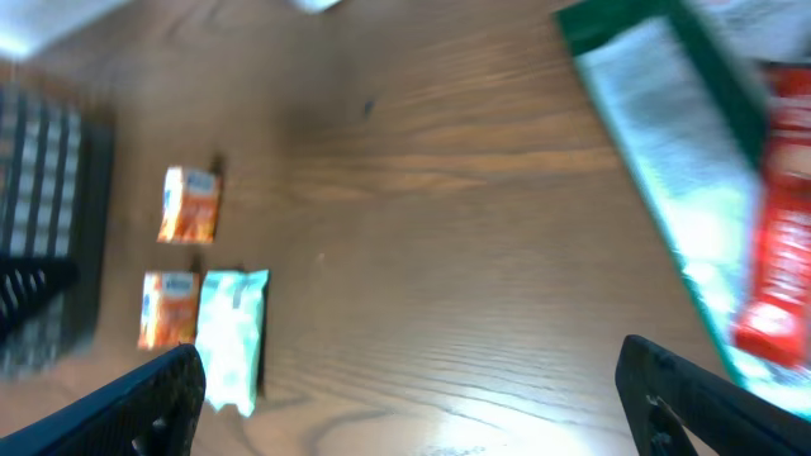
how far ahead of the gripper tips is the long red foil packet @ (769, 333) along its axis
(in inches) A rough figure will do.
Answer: around 4 in
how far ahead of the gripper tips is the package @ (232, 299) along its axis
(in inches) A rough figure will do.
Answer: around 10 in
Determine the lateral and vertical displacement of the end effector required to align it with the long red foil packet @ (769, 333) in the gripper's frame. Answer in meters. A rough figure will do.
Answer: right: 0.20 m; down: 0.07 m
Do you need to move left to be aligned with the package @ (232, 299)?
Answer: yep
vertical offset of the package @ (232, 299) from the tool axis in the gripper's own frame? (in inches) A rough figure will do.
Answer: down: 6 in
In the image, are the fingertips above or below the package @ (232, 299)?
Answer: below
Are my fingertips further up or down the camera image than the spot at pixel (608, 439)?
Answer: up
